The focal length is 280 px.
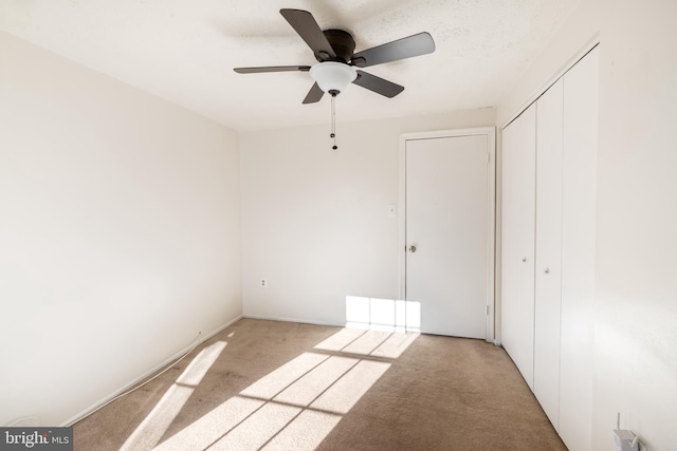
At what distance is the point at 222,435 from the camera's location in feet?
5.60

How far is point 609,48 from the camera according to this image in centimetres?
114

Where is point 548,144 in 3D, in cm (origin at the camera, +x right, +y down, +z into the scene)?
(132, -51, 176)

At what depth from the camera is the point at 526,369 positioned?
2186 millimetres

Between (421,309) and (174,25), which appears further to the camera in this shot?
(421,309)

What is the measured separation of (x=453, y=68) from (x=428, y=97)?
530mm

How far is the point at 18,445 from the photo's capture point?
5.02 feet

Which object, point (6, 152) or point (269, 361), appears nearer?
point (6, 152)

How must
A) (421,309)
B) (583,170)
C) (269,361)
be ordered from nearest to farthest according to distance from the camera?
(583,170) → (269,361) → (421,309)

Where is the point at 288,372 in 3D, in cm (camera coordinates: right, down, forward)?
(-43, 126, 239)

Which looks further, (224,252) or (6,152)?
(224,252)

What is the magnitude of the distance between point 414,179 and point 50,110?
2.90 m

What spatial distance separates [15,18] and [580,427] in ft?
11.7

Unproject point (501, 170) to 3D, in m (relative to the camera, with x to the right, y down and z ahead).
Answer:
(1.61, -0.54, 2.75)

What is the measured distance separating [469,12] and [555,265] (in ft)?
4.89

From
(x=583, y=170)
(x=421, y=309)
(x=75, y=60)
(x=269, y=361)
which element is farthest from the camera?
(x=421, y=309)

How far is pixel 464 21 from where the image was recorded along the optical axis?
151cm

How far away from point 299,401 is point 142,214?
1.93 metres

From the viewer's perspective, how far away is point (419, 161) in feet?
9.80

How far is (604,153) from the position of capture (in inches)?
46.6

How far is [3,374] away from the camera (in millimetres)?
1526

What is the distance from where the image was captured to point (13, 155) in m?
1.57

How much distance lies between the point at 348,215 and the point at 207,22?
2.16m
